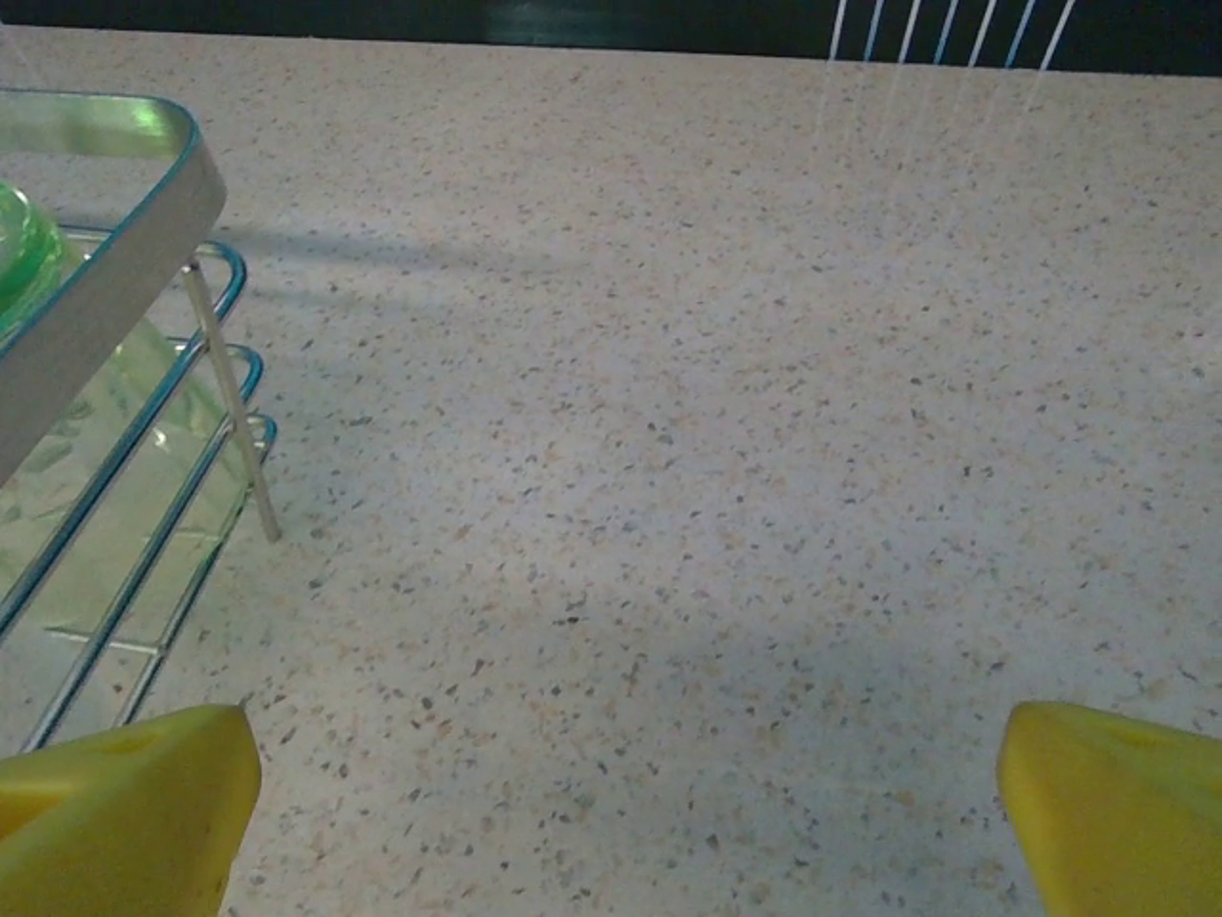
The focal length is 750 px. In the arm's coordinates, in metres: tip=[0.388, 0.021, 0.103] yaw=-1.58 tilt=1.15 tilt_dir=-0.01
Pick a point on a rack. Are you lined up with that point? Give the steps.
Rack: at (65, 342)
Spot straight below the gripper: (624, 890)
Error right in the picture ≈ -0.092 m
Error up in the picture ≈ 0.059 m
Picture right, in the arm's axes = (cos(yaw), sin(yaw)) = (cos(-1.58), sin(-1.58)) = (-0.009, -1.000)
Picture up, in the arm's axes = (-sin(yaw), cos(yaw)) = (1.000, -0.009)
Move = error right × picture right + error up × picture up = -0.092 × (-0.009, -1.000) + 0.059 × (1.000, -0.009) = (0.060, 0.091) m
Goal = tip + move = (0.388, 0.021) + (0.060, 0.091) = (0.448, 0.112) m
Length of the move = √(0.060² + 0.091²) = 0.109 m
Lined up (within 0.02 m)? 0.109 ≥ 0.02, so no
